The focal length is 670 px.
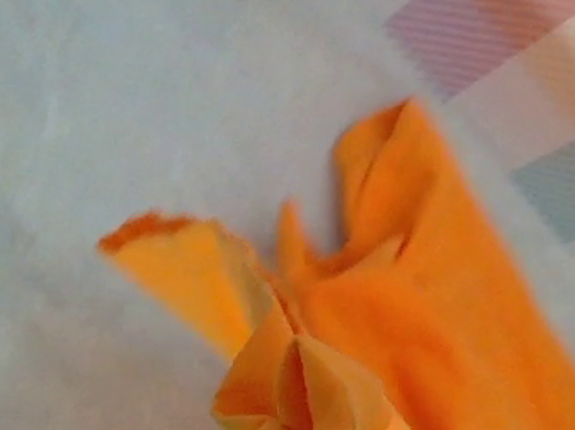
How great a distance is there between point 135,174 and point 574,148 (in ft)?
1.188

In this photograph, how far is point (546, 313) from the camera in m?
0.565

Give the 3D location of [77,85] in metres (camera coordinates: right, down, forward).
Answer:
(-0.126, -0.077, 0.407)

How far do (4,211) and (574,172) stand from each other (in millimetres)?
447

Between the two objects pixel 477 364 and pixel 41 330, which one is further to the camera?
pixel 477 364

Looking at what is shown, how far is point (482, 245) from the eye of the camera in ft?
1.639

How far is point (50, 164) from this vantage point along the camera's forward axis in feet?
1.252

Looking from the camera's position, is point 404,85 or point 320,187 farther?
point 404,85

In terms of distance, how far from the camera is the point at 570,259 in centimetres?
60.9

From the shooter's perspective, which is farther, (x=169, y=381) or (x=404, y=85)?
(x=404, y=85)

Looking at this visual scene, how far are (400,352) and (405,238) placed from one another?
0.081 meters

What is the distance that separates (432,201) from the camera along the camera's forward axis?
0.481 metres

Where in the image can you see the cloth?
(312, 420)

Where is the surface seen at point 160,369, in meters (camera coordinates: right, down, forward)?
(-0.071, 0.087, 0.373)

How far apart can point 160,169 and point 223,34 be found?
0.123 meters

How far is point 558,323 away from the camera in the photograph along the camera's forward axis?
22.41 inches

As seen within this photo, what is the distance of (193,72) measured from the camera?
456 mm

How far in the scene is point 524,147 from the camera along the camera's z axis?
57.6 cm
